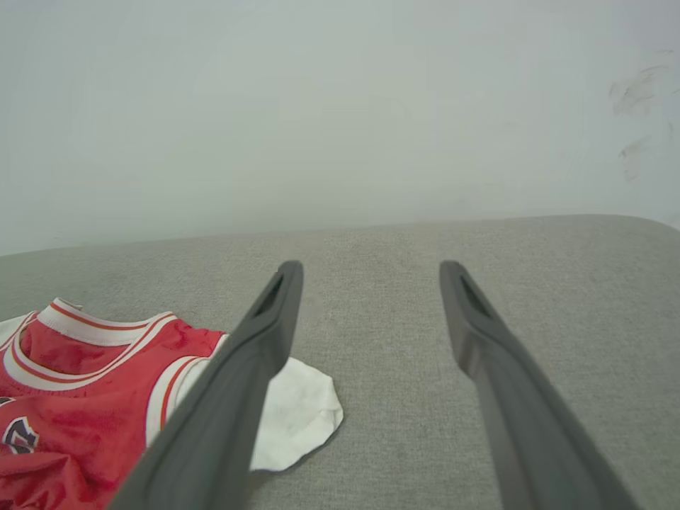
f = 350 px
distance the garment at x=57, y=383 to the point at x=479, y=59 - 60.8 cm
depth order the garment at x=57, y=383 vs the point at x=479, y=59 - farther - the point at x=479, y=59
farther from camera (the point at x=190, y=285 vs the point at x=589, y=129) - the point at x=589, y=129
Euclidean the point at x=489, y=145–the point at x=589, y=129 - 15.7 cm
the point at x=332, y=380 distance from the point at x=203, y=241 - 32.5 cm
